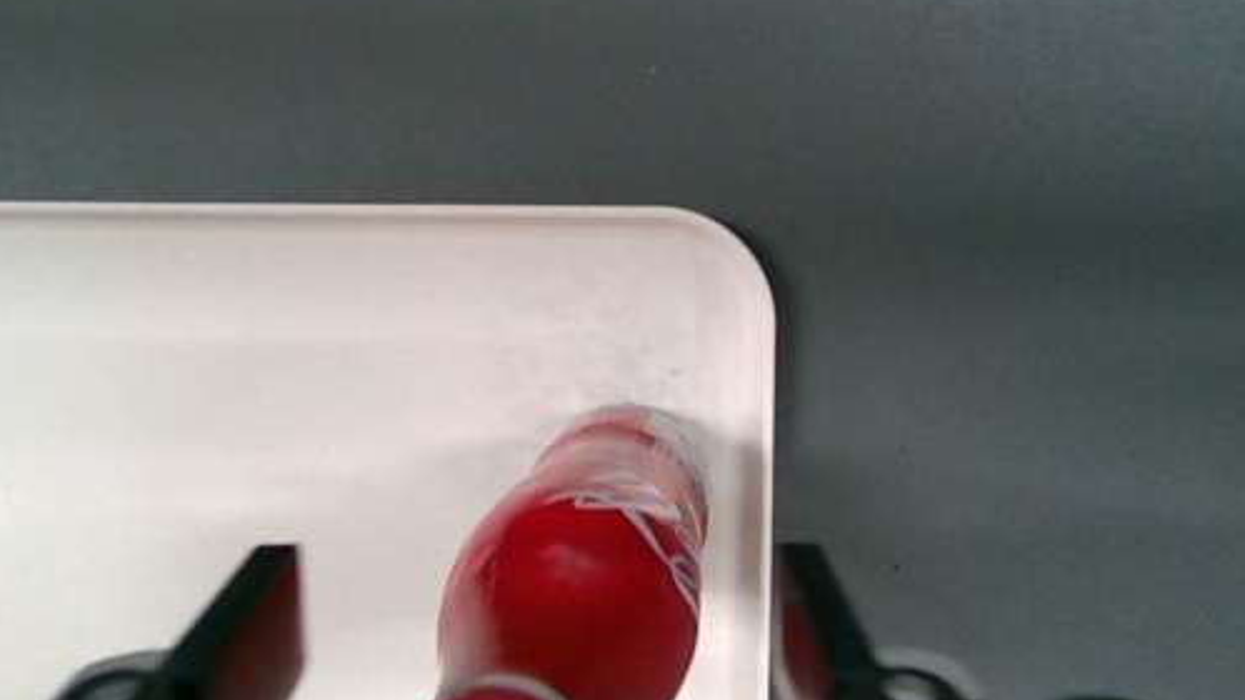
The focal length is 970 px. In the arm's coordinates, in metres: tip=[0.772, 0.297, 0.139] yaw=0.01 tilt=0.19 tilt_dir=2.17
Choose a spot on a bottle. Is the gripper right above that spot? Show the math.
Bottle: at (566, 631)
Going straight down, the gripper lands at: (554, 528)
Error right in the image ≈ 0.004 m
Error up in the image ≈ -0.014 m
Image right, in the arm's axes = (cos(yaw), sin(yaw)) = (cos(0.01), sin(0.01)) = (1.000, 0.010)
Image up, in the arm's axes = (-sin(yaw), cos(yaw)) = (-0.010, 1.000)
Move = error right · image right + error up · image up = 0.004 · (1.000, 0.010) + (-0.014) · (-0.010, 1.000) = (0.004, -0.014) m
Target = tip + move = (0.772, 0.297) + (0.004, -0.014) = (0.776, 0.283) m
Distance to move = √(0.004² + (-0.014)²) = 0.015 m
Lined up (within 0.02 m)? 0.015 < 0.02, so yes
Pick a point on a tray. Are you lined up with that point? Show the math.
Tray: at (51, 408)
Going straight down, the gripper lands at: (554, 528)
Error right in the image ≈ -0.192 m
Error up in the image ≈ 0.007 m
Image right, in the arm's axes = (cos(yaw), sin(yaw)) = (cos(0.01), sin(0.01)) = (1.000, 0.010)
Image up, in the arm's axes = (-sin(yaw), cos(yaw)) = (-0.010, 1.000)
Move = error right · image right + error up · image up = -0.192 · (1.000, 0.010) + 0.007 · (-0.010, 1.000) = (-0.192, 0.005) m
Target = tip + move = (0.772, 0.297) + (-0.192, 0.005) = (0.580, 0.302) m
Distance to move = √((-0.192)² + 0.005²) = 0.192 m
Lined up (within 0.02 m)? 0.192 ≥ 0.02, so no
